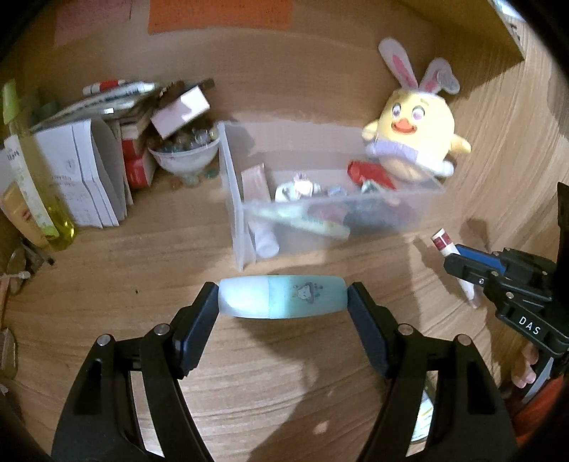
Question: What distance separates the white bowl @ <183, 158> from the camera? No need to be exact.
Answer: 24 cm

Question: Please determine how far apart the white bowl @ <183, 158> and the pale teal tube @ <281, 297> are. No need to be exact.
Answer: 21 cm

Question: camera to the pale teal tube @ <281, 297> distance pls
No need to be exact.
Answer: 11 cm

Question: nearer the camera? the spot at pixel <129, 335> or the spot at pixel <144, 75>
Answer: the spot at pixel <129, 335>

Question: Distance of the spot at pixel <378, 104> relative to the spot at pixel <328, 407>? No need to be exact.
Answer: 48 cm

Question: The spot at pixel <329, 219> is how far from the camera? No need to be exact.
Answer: 19 cm

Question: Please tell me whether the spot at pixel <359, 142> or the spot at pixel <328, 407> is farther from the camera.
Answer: the spot at pixel <359, 142>

